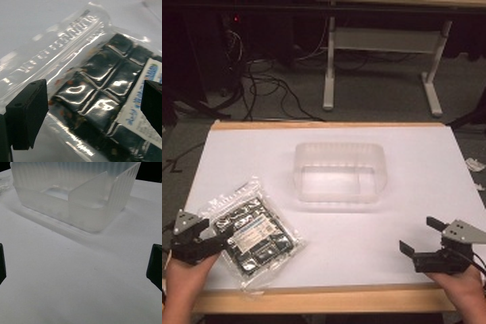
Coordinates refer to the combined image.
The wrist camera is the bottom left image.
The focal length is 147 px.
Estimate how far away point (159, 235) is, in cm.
23.6
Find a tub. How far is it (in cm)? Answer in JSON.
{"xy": [75, 192], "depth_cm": 24.4}
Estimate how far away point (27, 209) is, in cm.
32.8
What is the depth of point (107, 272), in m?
0.190
